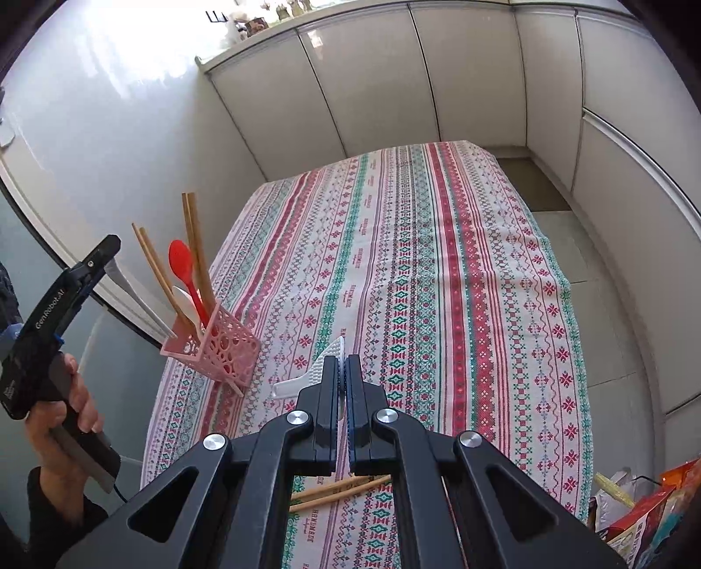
farther from camera (the point at (545, 324) vs the point at (214, 152)) = The point at (214, 152)
farther from camera (the point at (561, 366) vs the point at (136, 347)) = The point at (136, 347)
farther from camera (the point at (261, 425) vs the point at (386, 503)) = The point at (261, 425)
the point at (158, 426) range from camera = 31.7 cm
